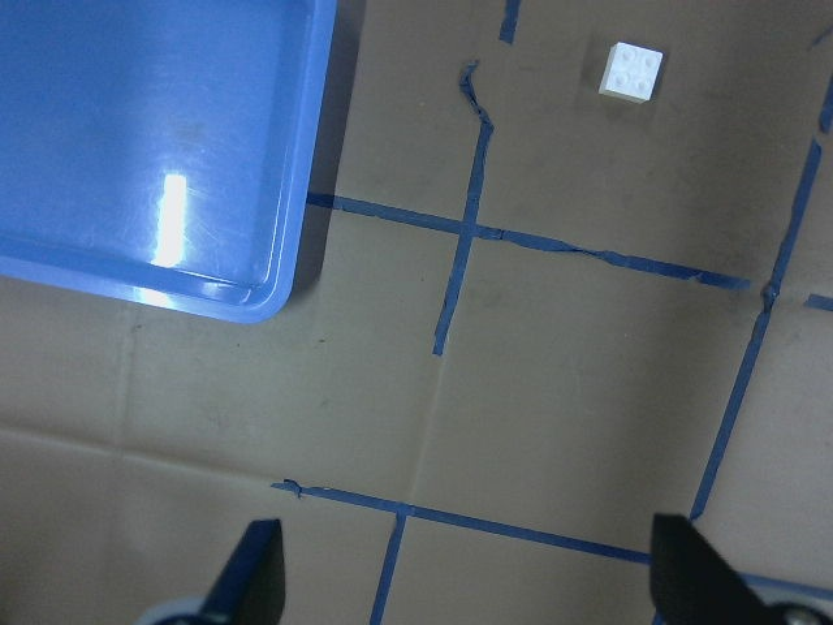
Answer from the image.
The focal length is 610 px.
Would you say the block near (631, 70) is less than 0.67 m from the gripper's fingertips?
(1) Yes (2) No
1

